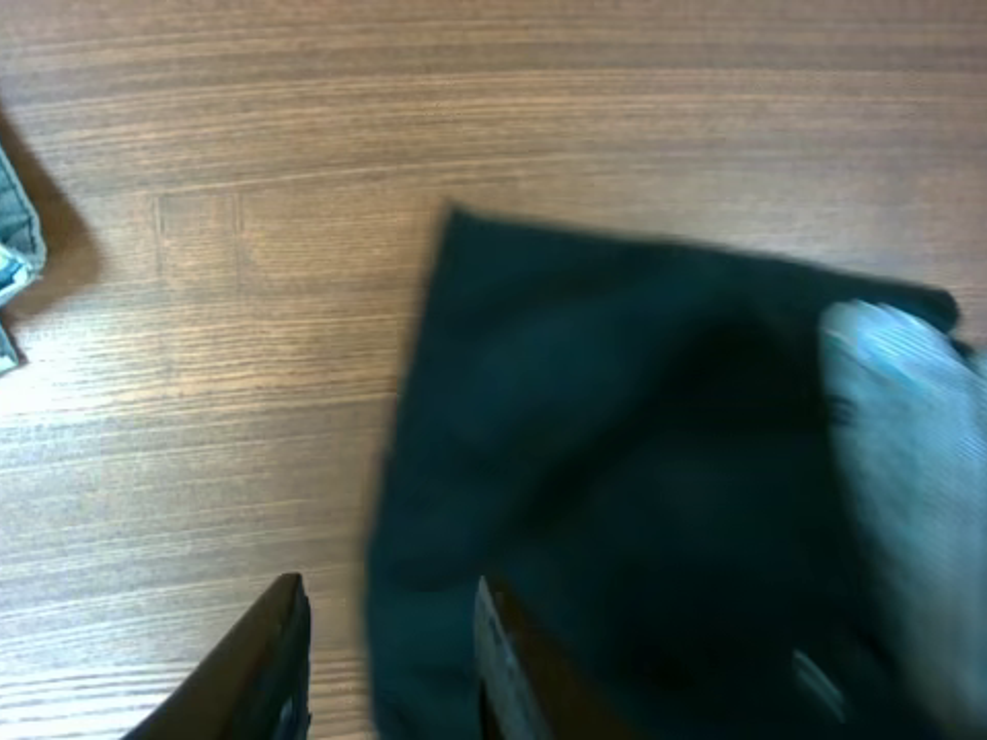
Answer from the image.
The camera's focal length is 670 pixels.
Is the black fabric @ 609,469 inside 40 centimetres of the manipulator's finger tips?
Yes
